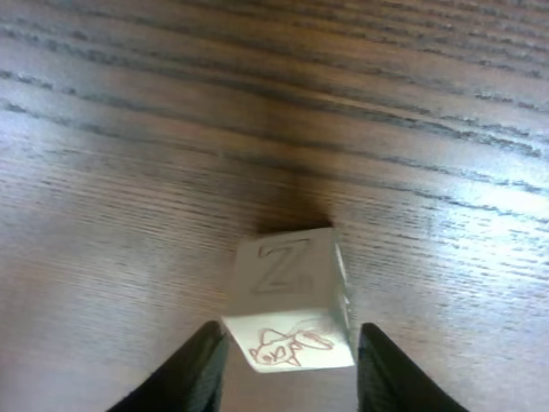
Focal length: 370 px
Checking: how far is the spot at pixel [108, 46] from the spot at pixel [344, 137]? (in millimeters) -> 60 millimeters
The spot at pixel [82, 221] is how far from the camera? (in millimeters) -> 131 millimeters
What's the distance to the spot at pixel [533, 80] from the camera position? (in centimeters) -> 7.5 centimeters
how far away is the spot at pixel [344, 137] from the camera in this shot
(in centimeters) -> 9.2 centimeters
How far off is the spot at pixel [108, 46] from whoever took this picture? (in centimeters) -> 8.8 centimeters
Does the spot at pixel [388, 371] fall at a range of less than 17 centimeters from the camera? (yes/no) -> yes
